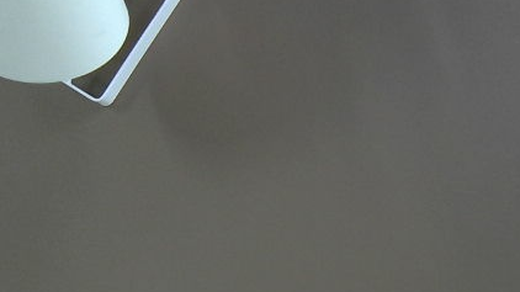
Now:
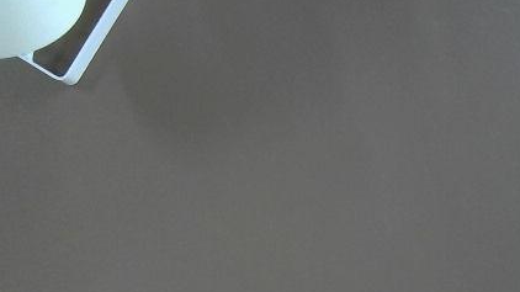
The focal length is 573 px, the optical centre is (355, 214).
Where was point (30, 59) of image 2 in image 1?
[70, 83]
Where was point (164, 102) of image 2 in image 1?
[193, 123]
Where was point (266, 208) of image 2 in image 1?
[287, 224]
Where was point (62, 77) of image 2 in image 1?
[98, 98]
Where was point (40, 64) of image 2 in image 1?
[79, 87]
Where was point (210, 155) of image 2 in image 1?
[235, 173]
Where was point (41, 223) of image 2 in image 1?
[74, 235]
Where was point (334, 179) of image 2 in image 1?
[352, 197]
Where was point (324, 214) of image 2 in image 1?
[342, 231]
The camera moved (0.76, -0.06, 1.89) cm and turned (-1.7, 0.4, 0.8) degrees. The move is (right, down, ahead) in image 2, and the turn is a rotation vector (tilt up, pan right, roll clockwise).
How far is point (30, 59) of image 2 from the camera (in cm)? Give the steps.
In image 1: (70, 83)
Lens distortion: small
With the camera's turn undone = (70, 83) rotated by (1.7, -0.4, -0.8) degrees = (61, 69)
Disparity in x = 61 - 30 = 31 px
Pixels from centre = 61 - 355 = -294 px
Depth = (focal length * move right - pixels from centre * move ahead) / disparity = (573 * 0.76 - (-294) * 1.89) / 31 = (435.48 - (-555.66)) / 31 = 991.14 / 31 = 32.0 cm
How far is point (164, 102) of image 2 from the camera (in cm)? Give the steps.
In image 1: (193, 123)
Lens distortion: small
With the camera's turn undone = (193, 123) rotated by (1.7, -0.4, -0.8) degrees = (186, 108)
Disparity in x = 186 - 164 = 22 px
Pixels from centre = 186 - 355 = -169 px
Depth = (focal length * move right - pixels from centre * move ahead) / disparity = (573 * 0.76 - (-169) * 1.89) / 22 = (435.48 - (-319.41)) / 22 = 754.89 / 22 = 34.3 cm
